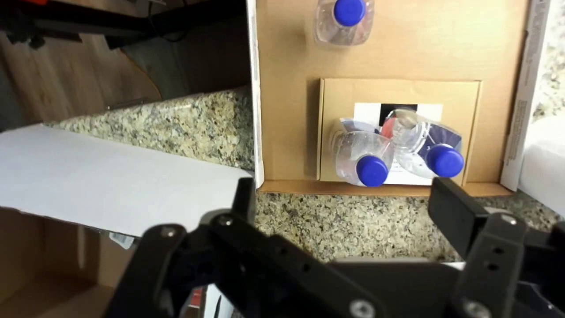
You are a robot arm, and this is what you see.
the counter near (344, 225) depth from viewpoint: 57.7 centimetres
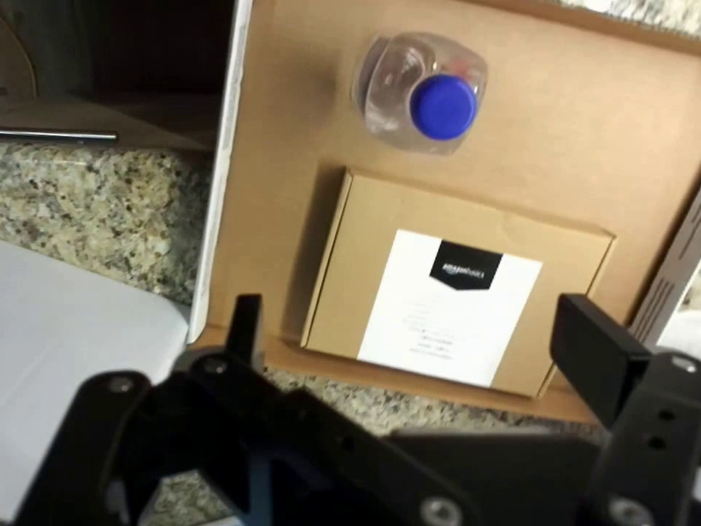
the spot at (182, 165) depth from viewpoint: 44.1 centimetres
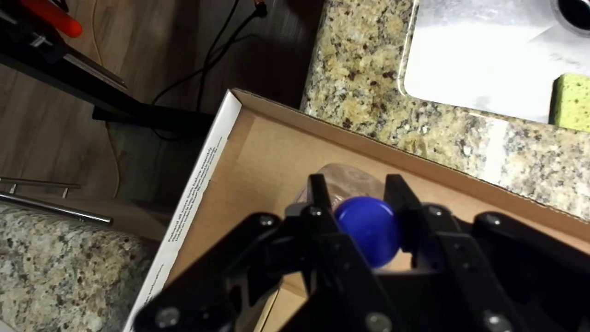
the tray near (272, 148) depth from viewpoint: 33.0 centimetres
